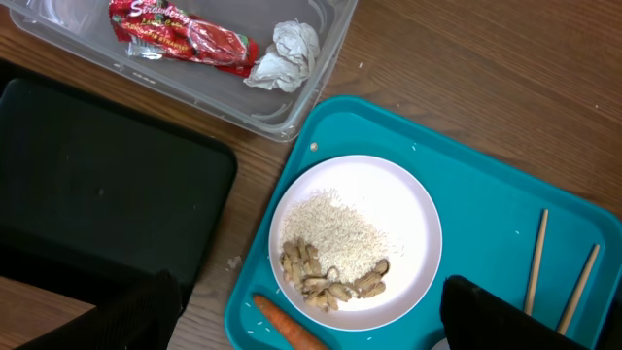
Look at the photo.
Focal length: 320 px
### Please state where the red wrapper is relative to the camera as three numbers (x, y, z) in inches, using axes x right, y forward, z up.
(-5.6, 12.0, 5.5)

